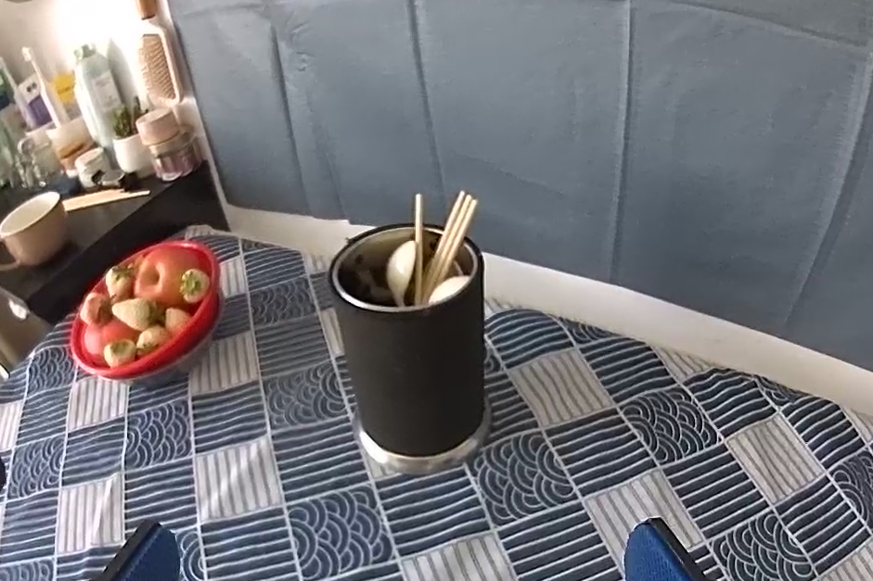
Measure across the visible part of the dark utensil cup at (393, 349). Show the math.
Physical size ≈ 9.8 cm
Endpoints: (344, 351), (483, 346)
Size in pixels = √((483 − 344)² + (351 − 346)²) = 139 px
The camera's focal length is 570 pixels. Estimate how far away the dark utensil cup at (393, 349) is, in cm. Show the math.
Distance from the camera = focal length × physical size ÷ size in pixels = 570 × 9.8 ÷ 139 = 40.2 cm
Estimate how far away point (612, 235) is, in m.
0.530
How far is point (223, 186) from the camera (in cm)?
81.2
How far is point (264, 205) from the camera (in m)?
0.787
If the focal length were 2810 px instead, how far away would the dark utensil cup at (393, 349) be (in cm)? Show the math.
Distance from the camera = focal length × physical size ÷ size in pixels = 2810 × 9.8 ÷ 139 = 198.1 cm
